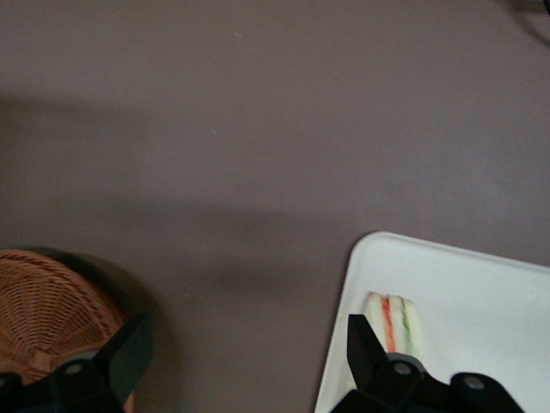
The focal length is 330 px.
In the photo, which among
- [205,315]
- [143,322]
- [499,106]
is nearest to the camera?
[143,322]

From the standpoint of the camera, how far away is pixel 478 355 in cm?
34.2

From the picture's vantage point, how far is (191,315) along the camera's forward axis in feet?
1.311

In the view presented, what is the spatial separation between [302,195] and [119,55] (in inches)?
11.03

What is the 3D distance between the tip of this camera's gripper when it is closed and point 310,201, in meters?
0.220

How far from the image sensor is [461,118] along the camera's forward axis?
1.108 ft

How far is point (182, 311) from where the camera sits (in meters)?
0.402

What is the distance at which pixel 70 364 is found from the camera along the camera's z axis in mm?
103

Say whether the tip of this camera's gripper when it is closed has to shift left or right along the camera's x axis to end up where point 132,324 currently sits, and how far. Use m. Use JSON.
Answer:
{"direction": "left", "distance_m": 0.045}

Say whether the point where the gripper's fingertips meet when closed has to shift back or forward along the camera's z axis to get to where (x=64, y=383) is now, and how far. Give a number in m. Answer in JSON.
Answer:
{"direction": "back", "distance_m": 0.067}

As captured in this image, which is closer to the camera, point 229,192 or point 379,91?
point 379,91

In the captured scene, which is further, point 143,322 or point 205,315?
point 205,315

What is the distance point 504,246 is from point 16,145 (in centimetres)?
59.2

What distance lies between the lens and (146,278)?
0.408m

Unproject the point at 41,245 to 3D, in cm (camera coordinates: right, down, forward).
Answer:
(-30.8, 4.5, 43.2)

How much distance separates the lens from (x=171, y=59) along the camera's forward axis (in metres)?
0.391

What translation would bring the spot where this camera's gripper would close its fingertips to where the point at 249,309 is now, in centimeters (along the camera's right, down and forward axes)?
(-2.0, 6.1, 22.3)

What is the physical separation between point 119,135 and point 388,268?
35.0 centimetres

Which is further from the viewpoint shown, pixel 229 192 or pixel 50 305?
pixel 50 305

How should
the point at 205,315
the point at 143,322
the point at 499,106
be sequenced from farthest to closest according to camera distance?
the point at 205,315 > the point at 499,106 > the point at 143,322

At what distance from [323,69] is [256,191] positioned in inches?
5.98

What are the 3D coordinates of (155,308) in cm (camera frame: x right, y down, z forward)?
(-15.0, 11.9, 40.8)

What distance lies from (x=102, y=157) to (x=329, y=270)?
1.010 feet

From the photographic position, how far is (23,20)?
0.424 meters

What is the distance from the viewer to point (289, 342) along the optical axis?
1.247 ft

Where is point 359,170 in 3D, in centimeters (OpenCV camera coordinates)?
(8.8, -4.3, 35.8)

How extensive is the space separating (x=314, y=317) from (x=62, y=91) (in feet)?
1.367
